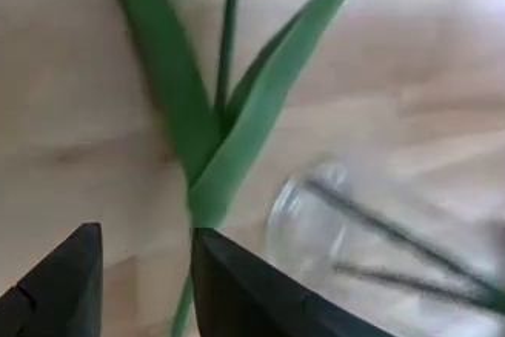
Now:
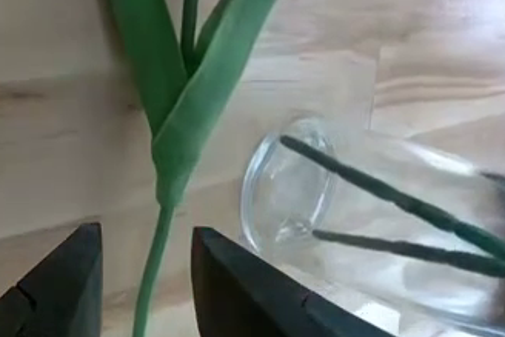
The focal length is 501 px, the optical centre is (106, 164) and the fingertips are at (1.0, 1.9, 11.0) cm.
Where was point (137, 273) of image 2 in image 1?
[171, 305]
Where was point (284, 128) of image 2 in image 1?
[306, 171]
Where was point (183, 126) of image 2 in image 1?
[217, 179]
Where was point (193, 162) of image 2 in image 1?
[224, 208]
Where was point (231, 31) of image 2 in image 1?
[260, 101]
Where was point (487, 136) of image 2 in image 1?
out of view
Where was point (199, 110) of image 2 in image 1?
[231, 165]
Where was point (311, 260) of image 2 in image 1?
[332, 289]
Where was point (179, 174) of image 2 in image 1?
[211, 221]
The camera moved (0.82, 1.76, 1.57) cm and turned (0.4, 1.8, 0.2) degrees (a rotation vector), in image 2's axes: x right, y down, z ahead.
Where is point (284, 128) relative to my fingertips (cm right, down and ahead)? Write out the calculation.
Same point in image 1: (306, 171)
Lens distortion: small
Without the rotation = (306, 171) rotated by (-0.4, -1.8, -0.2) degrees = (288, 174)
Shift in y = 174 - 128 = 46 px
Pixels from centre = 174 - 164 = 10 px
Depth = (focal length * move down - pixels from centre * move ahead) / shift = (501 * 1.76 - 10 * 1.57) / 46 = (881.76 - 15.7) / 46 = 866.06 / 46 = 18.8 cm
Right of the camera = (x - centre x) * depth / focal length = (284 - 106) * 18.8 / 501 = 6.7 cm
Down from the camera = (y - centre y) * depth / focal length = (128 - 164) * 18.8 / 501 = -1.4 cm
Offset = (right, down, depth) - fingertips = (6.7, -1.4, 18.8) - (1.0, 1.9, 11.0) = (5.7, -3.3, 7.8) cm
Between the fingers? no
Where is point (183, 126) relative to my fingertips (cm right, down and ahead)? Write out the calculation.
Same point in image 1: (217, 179)
Lens distortion: small
Without the rotation = (217, 179) rotated by (-0.4, -1.8, -0.2) degrees = (201, 182)
Shift in y = 182 - 126 = 56 px
Pixels from centre = 182 - 164 = 18 px
Depth = (focal length * move down - pixels from centre * move ahead) / shift = (501 * 1.76 - 18 * 1.57) / 56 = (881.76 - 28.26) / 56 = 853.5 / 56 = 15.2 cm
Right of the camera = (x - centre x) * depth / focal length = (183 - 106) * 15.2 / 501 = 2.3 cm
Down from the camera = (y - centre y) * depth / focal length = (126 - 164) * 15.2 / 501 = -1.2 cm
Offset = (right, down, depth) - fingertips = (2.3, -1.2, 15.2) - (1.0, 1.9, 11.0) = (1.3, -3.1, 4.2) cm
Between the fingers? no
